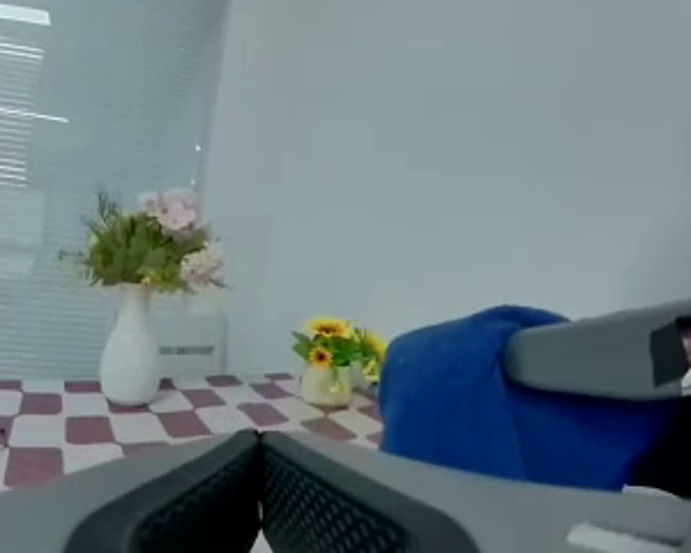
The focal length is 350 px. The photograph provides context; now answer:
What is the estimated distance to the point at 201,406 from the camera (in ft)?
1.71

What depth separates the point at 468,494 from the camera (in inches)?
2.83

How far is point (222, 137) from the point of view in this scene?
3.266 ft

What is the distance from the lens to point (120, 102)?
0.80 meters

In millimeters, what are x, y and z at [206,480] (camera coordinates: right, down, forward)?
(-32, 51, 74)

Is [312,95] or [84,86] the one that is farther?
[312,95]

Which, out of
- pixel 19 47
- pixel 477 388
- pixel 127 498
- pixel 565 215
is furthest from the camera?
pixel 19 47

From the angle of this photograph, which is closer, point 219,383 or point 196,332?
point 219,383

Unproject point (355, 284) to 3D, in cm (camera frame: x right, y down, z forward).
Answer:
(2.5, 1.9, 81.8)

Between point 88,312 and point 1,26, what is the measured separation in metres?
0.91

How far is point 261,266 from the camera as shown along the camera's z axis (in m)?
1.11

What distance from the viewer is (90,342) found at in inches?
31.51

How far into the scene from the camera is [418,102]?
28.51 inches

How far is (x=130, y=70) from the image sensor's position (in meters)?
0.81

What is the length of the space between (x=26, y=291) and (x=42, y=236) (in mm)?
161

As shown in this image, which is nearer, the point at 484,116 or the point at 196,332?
the point at 484,116

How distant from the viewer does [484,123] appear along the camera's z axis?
2.003 ft

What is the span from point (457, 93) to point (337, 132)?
356mm

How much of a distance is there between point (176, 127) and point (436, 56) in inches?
29.69

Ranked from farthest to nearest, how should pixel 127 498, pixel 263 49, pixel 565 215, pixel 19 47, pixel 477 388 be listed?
pixel 263 49, pixel 19 47, pixel 565 215, pixel 477 388, pixel 127 498

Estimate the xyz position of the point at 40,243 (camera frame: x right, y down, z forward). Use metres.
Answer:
(-0.801, -0.087, 0.691)

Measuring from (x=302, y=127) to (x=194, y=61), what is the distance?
42.9 centimetres

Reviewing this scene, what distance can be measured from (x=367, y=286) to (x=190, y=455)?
0.72 m
